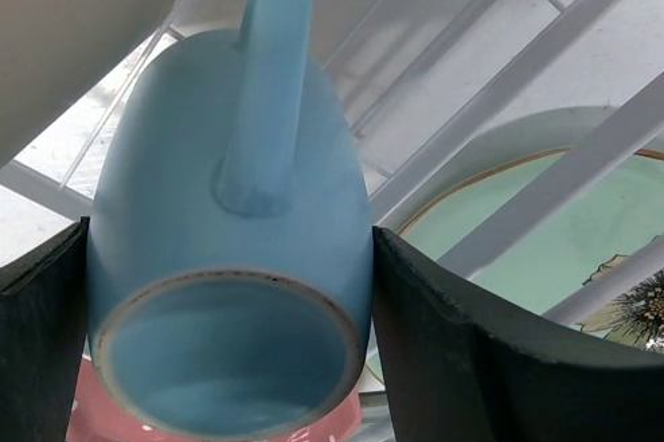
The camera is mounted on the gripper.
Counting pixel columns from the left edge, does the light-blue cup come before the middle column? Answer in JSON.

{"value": "yes"}

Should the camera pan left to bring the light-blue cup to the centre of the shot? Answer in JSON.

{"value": "yes"}

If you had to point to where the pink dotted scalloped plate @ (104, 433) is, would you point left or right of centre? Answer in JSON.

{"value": "left"}

